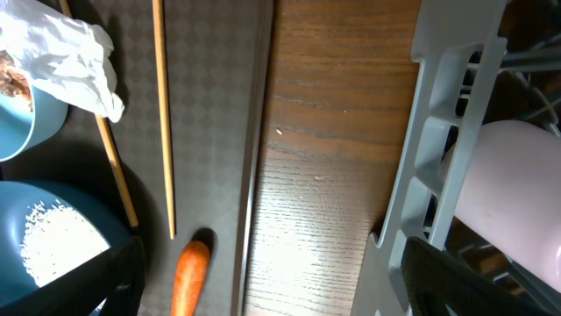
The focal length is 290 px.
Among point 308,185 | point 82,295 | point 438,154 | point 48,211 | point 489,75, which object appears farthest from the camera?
point 48,211

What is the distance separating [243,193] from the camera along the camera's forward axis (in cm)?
27.3

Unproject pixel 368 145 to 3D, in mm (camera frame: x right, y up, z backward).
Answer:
(79, 10, -246)

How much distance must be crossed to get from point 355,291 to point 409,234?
12.9cm

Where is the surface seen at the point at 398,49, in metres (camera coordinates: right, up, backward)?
(0.095, 0.084, -0.224)

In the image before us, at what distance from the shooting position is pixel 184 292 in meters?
0.28

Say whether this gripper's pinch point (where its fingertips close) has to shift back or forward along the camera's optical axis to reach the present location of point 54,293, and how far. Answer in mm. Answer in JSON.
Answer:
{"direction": "back", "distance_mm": 36}

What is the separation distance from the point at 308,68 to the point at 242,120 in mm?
72

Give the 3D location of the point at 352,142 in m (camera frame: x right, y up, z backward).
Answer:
(0.065, 0.012, -0.248)

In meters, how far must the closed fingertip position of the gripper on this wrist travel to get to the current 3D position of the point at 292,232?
0.19

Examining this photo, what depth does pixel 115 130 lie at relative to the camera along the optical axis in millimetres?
277

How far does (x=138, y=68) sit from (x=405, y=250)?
10.33 inches

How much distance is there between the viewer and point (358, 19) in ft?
0.73

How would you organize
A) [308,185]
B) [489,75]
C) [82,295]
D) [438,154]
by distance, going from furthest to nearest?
1. [308,185]
2. [438,154]
3. [489,75]
4. [82,295]

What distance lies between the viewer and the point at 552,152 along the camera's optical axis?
142 millimetres

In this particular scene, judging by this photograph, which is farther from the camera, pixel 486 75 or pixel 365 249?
pixel 365 249

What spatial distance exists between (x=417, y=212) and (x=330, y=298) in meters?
0.15

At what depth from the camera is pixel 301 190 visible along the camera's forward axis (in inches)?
10.51

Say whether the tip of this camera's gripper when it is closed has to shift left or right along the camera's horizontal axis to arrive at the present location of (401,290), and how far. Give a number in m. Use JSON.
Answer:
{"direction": "right", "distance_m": 0.038}

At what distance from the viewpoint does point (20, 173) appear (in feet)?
1.01

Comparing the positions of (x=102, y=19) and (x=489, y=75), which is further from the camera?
(x=102, y=19)

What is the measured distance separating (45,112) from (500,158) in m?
0.34

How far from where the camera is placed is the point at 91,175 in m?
0.29

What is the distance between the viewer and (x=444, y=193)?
146 mm

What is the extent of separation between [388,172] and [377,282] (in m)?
0.09

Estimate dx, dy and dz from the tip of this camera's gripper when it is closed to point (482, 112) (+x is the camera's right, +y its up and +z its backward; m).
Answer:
(0.098, 0.056, -0.040)

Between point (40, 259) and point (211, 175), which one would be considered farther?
point (40, 259)
